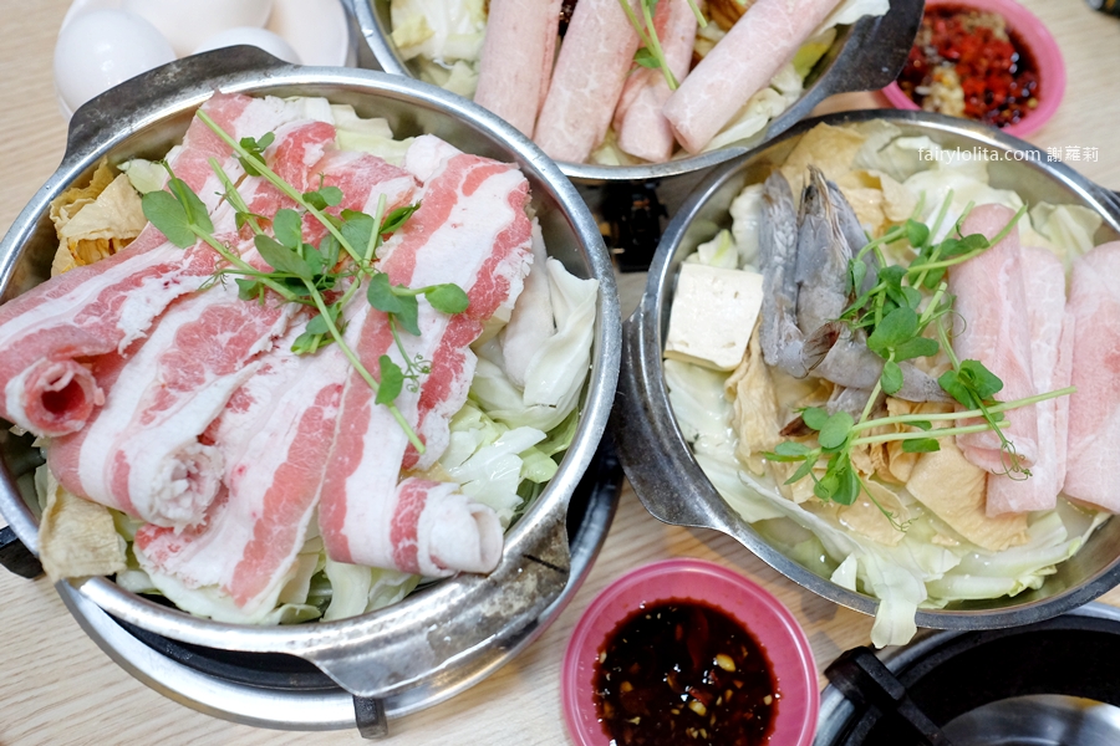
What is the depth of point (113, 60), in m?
0.40
